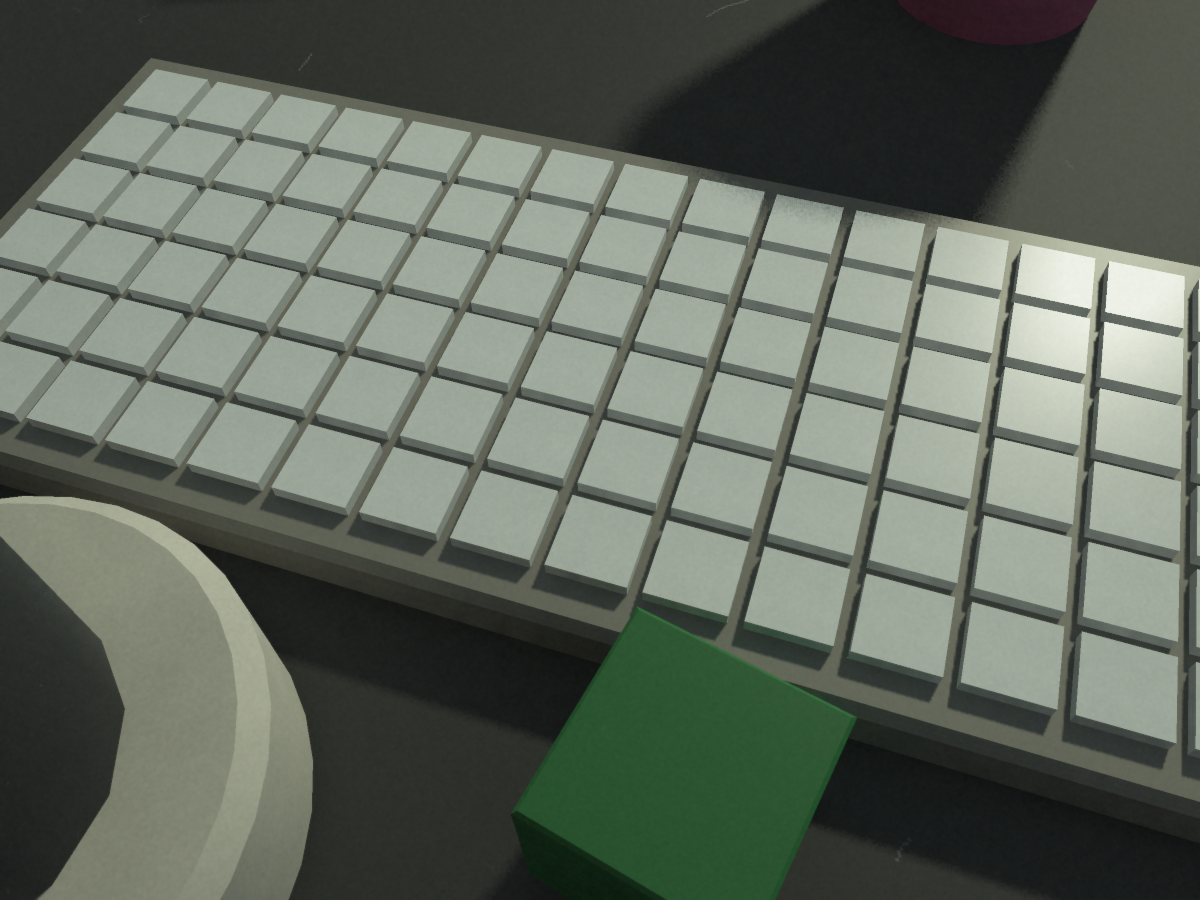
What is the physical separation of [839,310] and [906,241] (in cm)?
2.8

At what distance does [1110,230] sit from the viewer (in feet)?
0.870

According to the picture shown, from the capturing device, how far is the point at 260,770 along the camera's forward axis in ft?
0.521

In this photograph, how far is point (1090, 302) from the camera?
0.229m

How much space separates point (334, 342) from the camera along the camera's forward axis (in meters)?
0.228

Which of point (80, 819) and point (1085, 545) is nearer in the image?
point (80, 819)

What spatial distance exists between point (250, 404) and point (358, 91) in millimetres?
125

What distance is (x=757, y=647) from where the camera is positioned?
18.8 cm

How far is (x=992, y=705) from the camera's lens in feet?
0.592

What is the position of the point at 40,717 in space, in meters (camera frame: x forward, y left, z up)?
(0.136, 0.073, -0.035)

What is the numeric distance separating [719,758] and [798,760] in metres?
0.011

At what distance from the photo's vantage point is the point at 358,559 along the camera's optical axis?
0.656ft

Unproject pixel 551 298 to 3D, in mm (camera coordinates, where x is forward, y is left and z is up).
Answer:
(235, 11, 34)

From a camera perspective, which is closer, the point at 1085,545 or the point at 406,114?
the point at 1085,545

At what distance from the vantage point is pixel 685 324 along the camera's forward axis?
0.228 m

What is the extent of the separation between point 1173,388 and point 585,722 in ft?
0.471

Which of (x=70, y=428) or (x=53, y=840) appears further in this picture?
(x=70, y=428)

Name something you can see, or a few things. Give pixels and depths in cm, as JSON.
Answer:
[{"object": "cube", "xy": [678, 775], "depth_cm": 15.1}]
